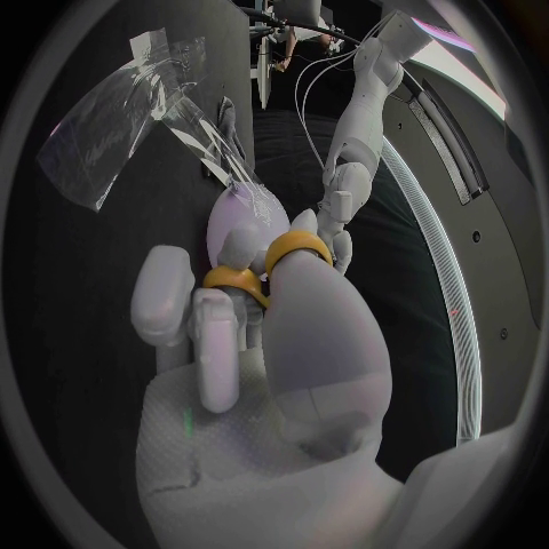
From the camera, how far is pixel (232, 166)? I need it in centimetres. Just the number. 17.5
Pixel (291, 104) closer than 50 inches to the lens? nope
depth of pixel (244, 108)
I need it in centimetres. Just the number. 41.2
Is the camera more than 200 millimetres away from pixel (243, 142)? yep
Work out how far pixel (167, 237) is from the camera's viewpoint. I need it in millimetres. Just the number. 158
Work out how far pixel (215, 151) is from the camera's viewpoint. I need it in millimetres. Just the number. 156
